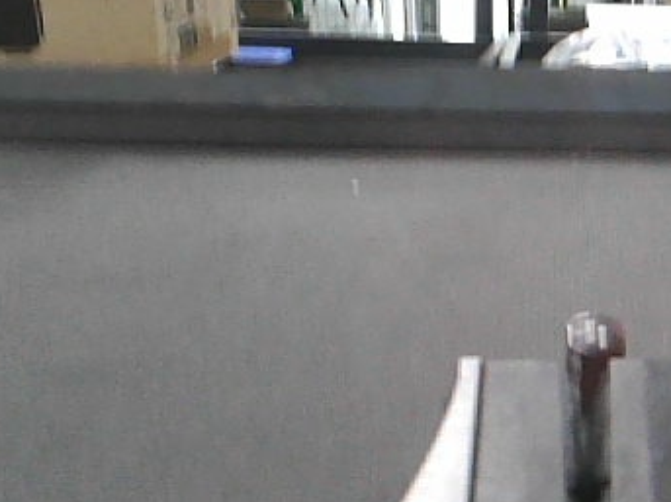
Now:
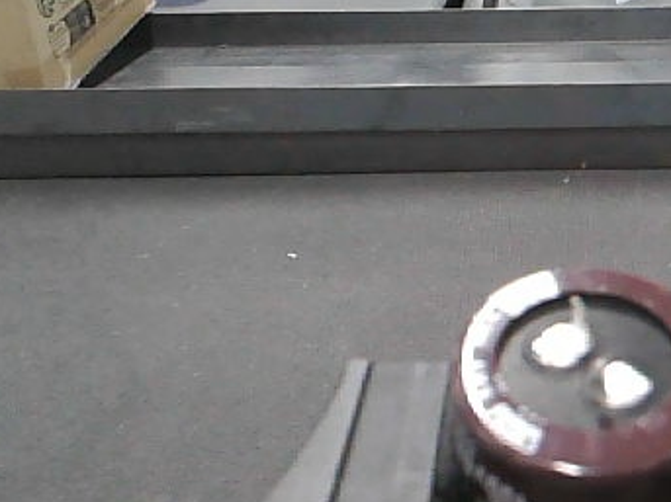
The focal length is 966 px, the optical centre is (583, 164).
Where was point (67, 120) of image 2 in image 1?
[178, 93]
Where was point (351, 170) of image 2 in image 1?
[399, 146]
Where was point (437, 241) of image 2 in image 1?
[470, 181]
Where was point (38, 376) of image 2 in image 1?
[160, 230]
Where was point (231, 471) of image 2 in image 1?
[315, 273]
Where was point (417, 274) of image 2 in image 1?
[454, 195]
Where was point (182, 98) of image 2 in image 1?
[273, 78]
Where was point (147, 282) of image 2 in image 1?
[240, 192]
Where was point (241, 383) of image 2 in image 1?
[319, 237]
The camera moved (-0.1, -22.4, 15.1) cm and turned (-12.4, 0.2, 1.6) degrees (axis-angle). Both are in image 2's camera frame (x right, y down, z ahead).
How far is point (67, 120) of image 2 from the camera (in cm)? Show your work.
In image 1: (178, 93)
Lens distortion: small
Corrected for the turn = (178, 93) rotated by (12.4, -0.2, -1.6) degrees = (153, -112)
Shift in y = -112 - 120 = -232 px
Pixels from centre = -112 - 164 = -276 px
Depth = (focal length * move down - pixels from centre * move ahead) / shift = (966 * (-22.4) - (-276) * 15.1) / (-232) = (-21638.4 - (-4167.6)) / (-232) = -17470.8 / (-232) = 75.3 cm
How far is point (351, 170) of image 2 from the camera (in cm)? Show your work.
In image 1: (399, 146)
Lens distortion: small
Corrected for the turn = (399, 146) rotated by (12.4, -0.2, -1.6) degrees = (387, -62)
Shift in y = -62 - 170 = -232 px
Pixels from centre = -62 - 164 = -226 px
Depth = (focal length * move down - pixels from centre * move ahead) / shift = (966 * (-22.4) - (-226) * 15.1) / (-232) = (-21638.4 - (-3412.6)) / (-232) = -18225.8 / (-232) = 78.6 cm
